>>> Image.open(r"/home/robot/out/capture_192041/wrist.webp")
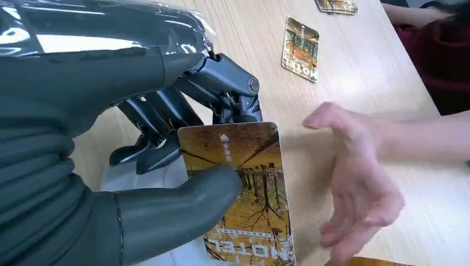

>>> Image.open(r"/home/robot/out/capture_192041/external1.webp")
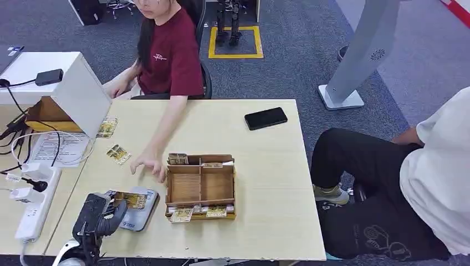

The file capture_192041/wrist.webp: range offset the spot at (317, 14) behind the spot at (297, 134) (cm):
8.3
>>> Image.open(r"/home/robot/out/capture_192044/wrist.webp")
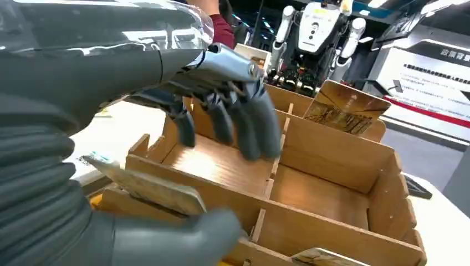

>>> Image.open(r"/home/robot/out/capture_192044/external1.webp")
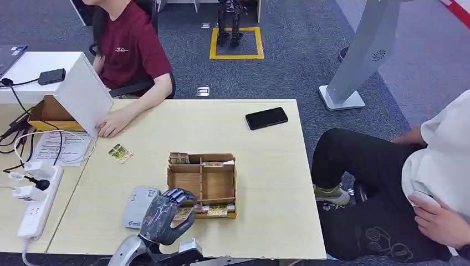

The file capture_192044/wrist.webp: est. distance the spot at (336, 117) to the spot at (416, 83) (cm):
600.5
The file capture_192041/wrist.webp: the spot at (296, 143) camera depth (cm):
25.5
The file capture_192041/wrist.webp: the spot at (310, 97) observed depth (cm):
28.7
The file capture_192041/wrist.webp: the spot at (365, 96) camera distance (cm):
33.9
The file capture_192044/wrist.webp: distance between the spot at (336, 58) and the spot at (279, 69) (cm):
46.8
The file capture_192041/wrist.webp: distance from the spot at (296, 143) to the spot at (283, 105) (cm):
4.4
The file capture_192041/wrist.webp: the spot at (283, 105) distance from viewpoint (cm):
26.3
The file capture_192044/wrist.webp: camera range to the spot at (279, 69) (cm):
205.9
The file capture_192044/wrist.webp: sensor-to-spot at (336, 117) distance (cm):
20.6
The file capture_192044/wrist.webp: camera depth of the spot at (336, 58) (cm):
181.3
